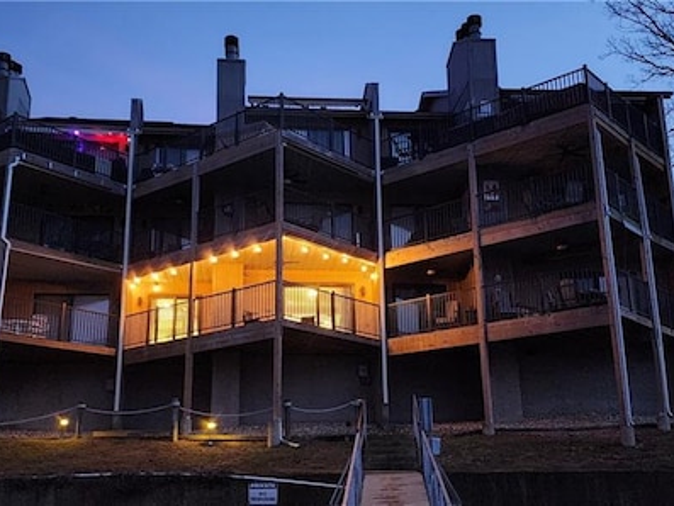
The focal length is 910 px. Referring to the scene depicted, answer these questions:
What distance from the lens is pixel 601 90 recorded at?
78.4 ft

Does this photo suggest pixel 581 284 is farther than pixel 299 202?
No

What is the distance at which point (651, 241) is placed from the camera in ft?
80.9

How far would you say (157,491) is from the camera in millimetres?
16542

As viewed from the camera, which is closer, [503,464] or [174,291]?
[503,464]

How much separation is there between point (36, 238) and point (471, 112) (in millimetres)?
12852

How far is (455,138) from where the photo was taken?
2569 cm

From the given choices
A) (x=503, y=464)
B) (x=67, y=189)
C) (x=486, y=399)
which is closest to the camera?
(x=503, y=464)

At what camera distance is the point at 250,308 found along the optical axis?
24.5 meters

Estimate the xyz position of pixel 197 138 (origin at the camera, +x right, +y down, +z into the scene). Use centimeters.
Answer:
(-419, -345, 2717)

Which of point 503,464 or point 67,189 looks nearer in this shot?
point 503,464

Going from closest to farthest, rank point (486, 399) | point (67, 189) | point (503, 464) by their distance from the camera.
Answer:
point (503, 464), point (486, 399), point (67, 189)

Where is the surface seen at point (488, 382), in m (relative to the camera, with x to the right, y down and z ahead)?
(3.76, 3.23, 22.65)

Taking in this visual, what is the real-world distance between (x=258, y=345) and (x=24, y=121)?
941 centimetres

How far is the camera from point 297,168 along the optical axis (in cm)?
2606

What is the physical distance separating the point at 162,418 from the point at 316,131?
31.7 ft

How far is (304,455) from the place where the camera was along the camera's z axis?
1926cm

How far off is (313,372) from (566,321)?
7.62 meters

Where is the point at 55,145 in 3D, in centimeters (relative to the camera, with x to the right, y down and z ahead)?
(-828, -317, 2644)

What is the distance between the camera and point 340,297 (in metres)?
25.0

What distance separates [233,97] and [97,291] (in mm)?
7265

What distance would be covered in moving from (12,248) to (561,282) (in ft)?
47.3

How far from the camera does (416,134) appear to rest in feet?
92.1
